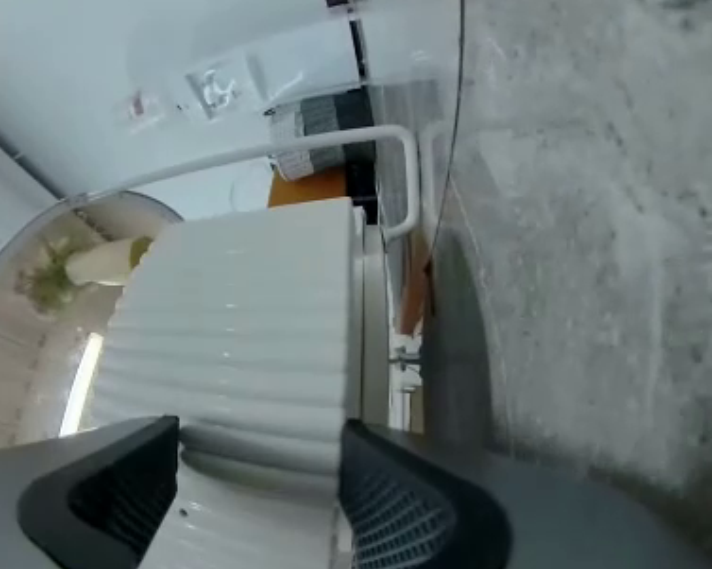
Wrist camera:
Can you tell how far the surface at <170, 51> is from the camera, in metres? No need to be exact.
1.02

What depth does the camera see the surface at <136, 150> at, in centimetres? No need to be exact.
147

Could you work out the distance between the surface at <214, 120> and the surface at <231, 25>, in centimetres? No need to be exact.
48

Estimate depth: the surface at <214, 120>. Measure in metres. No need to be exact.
1.14

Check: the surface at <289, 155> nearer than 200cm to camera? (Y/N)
Y

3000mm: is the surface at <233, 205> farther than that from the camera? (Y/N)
N

